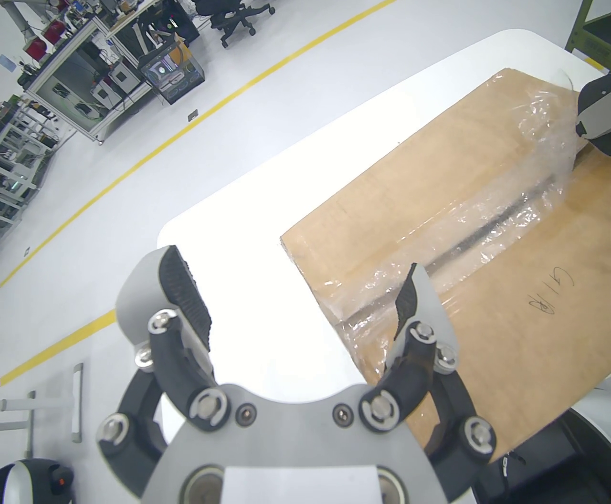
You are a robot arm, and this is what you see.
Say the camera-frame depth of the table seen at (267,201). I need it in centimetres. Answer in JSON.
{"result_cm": 50.1}
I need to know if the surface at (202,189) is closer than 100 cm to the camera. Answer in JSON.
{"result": false}
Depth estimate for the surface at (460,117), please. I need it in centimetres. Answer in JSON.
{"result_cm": 22.1}
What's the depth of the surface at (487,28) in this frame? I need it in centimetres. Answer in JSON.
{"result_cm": 118.3}
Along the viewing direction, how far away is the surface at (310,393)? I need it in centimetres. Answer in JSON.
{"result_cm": 33.5}
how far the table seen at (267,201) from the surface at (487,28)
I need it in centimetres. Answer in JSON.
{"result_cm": 185.2}
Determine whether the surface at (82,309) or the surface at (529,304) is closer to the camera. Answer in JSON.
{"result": "surface at (529,304)"}
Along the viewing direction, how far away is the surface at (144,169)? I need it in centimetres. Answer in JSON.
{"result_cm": 198.3}
